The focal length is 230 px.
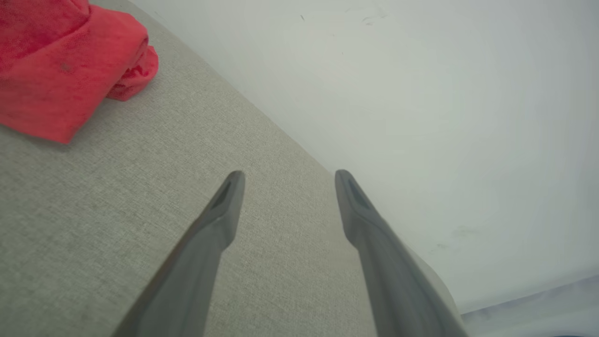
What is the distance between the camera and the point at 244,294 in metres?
0.21

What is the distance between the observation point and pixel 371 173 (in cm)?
69.4

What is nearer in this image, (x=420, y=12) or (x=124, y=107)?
(x=124, y=107)

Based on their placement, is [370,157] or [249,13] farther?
[370,157]

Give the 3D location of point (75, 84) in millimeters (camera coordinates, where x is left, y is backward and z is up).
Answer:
(161, -156, 55)

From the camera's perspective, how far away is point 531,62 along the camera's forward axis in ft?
1.63

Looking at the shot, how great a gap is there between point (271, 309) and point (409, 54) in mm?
564

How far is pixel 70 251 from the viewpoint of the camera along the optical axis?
143mm

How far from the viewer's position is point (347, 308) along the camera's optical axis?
0.28 m

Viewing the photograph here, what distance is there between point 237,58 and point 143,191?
0.47 meters

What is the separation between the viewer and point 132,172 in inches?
7.75

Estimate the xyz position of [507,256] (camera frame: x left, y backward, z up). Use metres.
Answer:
(-0.769, -0.809, -0.351)

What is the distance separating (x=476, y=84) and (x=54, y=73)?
0.72m

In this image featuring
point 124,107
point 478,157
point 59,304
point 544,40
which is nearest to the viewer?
point 59,304

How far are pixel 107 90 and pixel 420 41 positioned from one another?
1.879ft

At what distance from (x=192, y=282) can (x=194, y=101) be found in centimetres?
29.9

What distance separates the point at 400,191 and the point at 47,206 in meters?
0.75

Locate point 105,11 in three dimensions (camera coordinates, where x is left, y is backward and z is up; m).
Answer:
(0.168, -0.188, 0.130)

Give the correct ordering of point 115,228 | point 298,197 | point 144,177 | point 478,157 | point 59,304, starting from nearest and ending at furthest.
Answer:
point 59,304, point 115,228, point 144,177, point 298,197, point 478,157

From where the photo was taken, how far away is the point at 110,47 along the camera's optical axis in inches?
7.08

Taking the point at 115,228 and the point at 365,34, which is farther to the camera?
the point at 365,34

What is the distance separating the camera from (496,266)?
841mm

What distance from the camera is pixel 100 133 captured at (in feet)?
0.64
